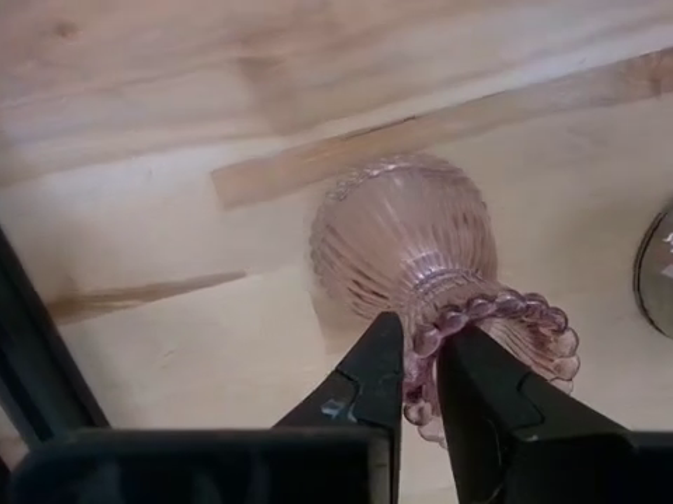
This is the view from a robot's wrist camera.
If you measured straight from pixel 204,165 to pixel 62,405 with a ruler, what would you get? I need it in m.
I'd say 0.103 meters.
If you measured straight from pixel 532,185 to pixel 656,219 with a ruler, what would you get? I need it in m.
I'd say 0.048 meters.
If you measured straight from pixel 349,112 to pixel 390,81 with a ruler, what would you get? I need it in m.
I'd say 0.018 meters.
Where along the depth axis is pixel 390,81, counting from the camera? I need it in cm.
Its depth is about 15.8 centimeters.
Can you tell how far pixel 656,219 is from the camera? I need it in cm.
16.0 centimeters.
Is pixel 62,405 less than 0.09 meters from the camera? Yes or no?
no
